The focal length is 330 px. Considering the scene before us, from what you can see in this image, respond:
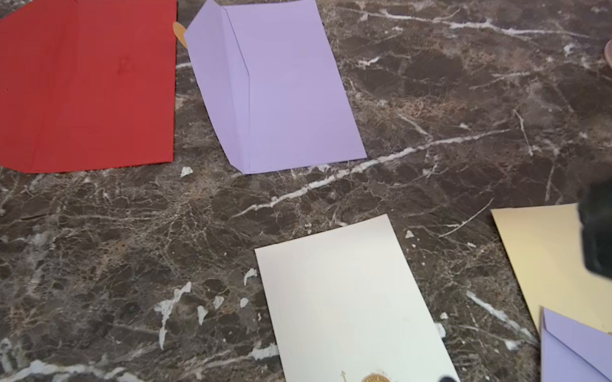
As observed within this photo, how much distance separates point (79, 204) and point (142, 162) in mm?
54

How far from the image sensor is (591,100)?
0.353 metres

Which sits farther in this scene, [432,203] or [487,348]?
[432,203]

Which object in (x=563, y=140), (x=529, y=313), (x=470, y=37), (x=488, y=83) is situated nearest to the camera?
(x=529, y=313)

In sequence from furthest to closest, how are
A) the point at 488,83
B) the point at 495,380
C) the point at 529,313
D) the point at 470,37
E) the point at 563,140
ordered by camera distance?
the point at 470,37 > the point at 488,83 > the point at 563,140 > the point at 529,313 > the point at 495,380

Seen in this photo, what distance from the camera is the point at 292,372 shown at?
20.7 centimetres

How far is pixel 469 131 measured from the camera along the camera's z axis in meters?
0.320

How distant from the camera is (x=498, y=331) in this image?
0.229m

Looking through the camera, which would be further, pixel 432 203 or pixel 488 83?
pixel 488 83

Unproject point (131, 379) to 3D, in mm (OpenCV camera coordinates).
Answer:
(-108, 110, 202)

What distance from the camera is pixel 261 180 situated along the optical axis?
278 mm

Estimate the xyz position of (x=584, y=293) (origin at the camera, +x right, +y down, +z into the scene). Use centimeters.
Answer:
(21.3, 7.4, 24.4)

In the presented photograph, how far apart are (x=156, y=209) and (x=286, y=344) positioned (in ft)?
0.456

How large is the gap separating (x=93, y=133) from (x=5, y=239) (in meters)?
0.098

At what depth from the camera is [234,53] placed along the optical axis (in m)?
0.346

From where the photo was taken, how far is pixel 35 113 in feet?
0.939

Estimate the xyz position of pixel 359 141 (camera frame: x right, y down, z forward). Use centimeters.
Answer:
(4.9, -4.1, 30.3)

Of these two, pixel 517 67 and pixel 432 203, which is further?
pixel 517 67

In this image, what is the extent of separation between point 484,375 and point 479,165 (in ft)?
0.550

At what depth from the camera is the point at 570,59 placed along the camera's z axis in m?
0.384

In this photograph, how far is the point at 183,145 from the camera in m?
0.289

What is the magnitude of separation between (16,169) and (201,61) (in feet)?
0.541

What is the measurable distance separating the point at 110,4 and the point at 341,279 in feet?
1.202
